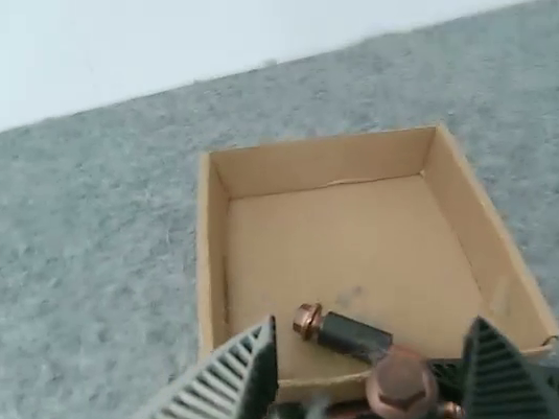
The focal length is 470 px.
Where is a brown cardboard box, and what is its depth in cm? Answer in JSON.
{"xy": [376, 227], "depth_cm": 30.1}
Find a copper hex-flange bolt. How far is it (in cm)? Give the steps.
Position in the image: (402, 392)
Edge pixels: (367, 382), (437, 395)
Size in pixels = sqrt((437 - 367)^2 + (395 - 382)^2) = 71 px
True size: about 2.0 cm
Distance = focal length * true size / size in pixels = 470 * 2.0 / 71 = 13.2 cm
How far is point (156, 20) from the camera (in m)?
0.403
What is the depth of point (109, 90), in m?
0.425
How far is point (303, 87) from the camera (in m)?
0.417
